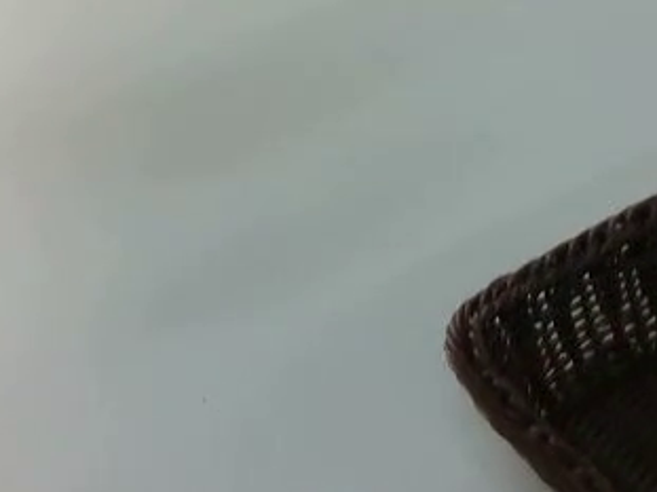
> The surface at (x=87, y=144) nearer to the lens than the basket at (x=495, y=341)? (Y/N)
N
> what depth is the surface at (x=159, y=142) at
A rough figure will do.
The depth is 75 centimetres.
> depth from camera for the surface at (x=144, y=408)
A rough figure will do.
About 60 centimetres from the camera.
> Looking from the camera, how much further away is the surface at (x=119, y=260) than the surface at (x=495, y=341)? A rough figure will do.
By about 14 centimetres.
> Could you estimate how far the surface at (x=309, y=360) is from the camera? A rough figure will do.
The camera is 62 centimetres from the surface at (x=309, y=360).
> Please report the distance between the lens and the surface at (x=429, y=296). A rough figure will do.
It's 64 centimetres away.
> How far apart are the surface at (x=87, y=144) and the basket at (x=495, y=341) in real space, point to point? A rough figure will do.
Approximately 32 centimetres.
